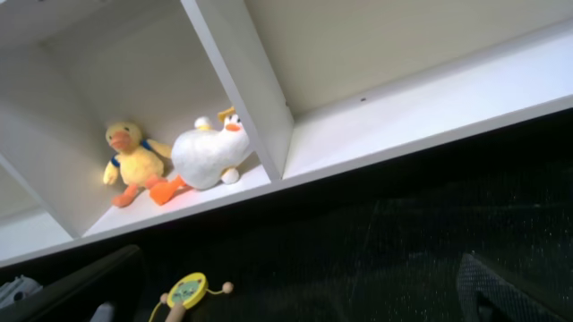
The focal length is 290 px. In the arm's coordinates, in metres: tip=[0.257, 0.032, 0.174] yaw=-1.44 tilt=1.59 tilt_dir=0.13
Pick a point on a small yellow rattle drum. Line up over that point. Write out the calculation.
Small yellow rattle drum: at (190, 290)
Spot straight below the gripper: below the image
Gap right in the image ≈ -0.190 m
Gap up in the image ≈ 0.163 m
Image right, in the arm's axes = (cos(yaw), sin(yaw)) = (cos(-1.44), sin(-1.44)) = (0.130, -0.991)
Image up, in the arm's axes = (-sin(yaw), cos(yaw)) = (0.991, 0.130)
Move = gap right * image right + gap up * image up = -0.190 * (0.130, -0.991) + 0.163 * (0.991, 0.130) = (0.137, 0.209) m
New position = tip + move = (0.257, 0.032) + (0.137, 0.209) = (0.394, 0.241) m
Distance to move = sqrt(0.137^2 + 0.209^2) = 0.250 m
Lined up to begin with (within 0.02 m)? 0.250 >= 0.02, so no
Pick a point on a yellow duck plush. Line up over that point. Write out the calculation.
Yellow duck plush: at (136, 162)
Spot straight below the gripper: below the image
Gap right in the image ≈ -0.266 m
Gap up in the image ≈ 0.323 m
Image right, in the arm's axes = (cos(yaw), sin(yaw)) = (cos(-1.44), sin(-1.44)) = (0.130, -0.991)
Image up, in the arm's axes = (-sin(yaw), cos(yaw)) = (0.991, 0.130)
Move = gap right * image right + gap up * image up = -0.266 * (0.130, -0.991) + 0.323 * (0.991, 0.130) = (0.286, 0.306) m
New position = tip + move = (0.257, 0.032) + (0.286, 0.306) = (0.543, 0.338) m
Distance to move = sqrt(0.286^2 + 0.306^2) = 0.419 m
Lined up to begin with (within 0.02 m)? 0.419 >= 0.02, so no
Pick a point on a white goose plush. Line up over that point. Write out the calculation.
White goose plush: at (209, 151)
Spot straight below the gripper: below the image
Gap right in the image ≈ -0.114 m
Gap up in the image ≈ 0.240 m
Image right, in the arm's axes = (cos(yaw), sin(yaw)) = (cos(-1.44), sin(-1.44)) = (0.130, -0.991)
Image up, in the arm's axes = (-sin(yaw), cos(yaw)) = (0.991, 0.130)
Move = gap right * image right + gap up * image up = -0.114 * (0.130, -0.991) + 0.240 * (0.991, 0.130) = (0.223, 0.144) m
New position = tip + move = (0.257, 0.032) + (0.223, 0.144) = (0.480, 0.176) m
Distance to move = sqrt(0.223^2 + 0.144^2) = 0.265 m
Lined up to begin with (within 0.02 m)? 0.265 >= 0.02, so no
